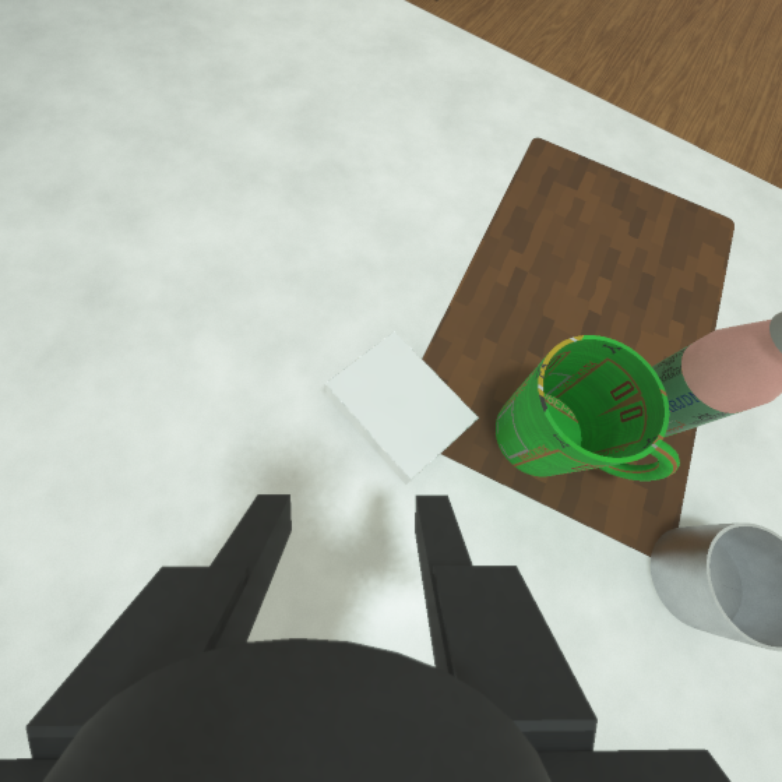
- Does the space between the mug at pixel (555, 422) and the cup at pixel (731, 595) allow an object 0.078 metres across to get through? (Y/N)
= N.
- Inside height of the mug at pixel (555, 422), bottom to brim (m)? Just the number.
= 0.076
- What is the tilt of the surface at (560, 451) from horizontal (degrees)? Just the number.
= 86
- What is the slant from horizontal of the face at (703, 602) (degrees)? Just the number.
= 90
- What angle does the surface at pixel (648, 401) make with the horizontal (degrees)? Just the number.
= 87
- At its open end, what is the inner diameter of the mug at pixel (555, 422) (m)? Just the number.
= 0.068
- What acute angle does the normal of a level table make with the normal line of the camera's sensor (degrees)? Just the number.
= 21
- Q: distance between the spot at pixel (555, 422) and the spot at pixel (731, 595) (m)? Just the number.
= 0.193
